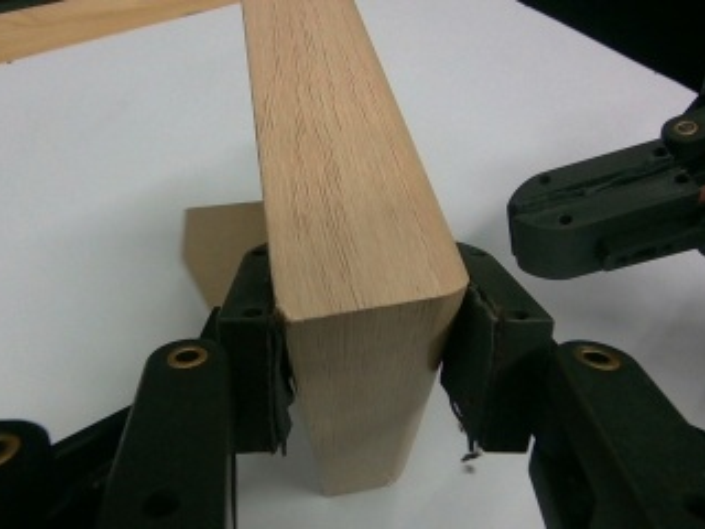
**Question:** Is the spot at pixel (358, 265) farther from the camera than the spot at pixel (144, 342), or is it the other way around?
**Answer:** The spot at pixel (144, 342) is farther.

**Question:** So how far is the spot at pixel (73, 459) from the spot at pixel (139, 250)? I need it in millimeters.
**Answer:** Close to 160 mm.

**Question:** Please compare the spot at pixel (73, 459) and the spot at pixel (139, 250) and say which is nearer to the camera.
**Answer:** The spot at pixel (73, 459) is the nearer one.

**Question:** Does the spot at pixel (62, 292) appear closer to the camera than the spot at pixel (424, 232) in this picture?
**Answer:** No.

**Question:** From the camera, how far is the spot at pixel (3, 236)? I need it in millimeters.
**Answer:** 196 mm or so.

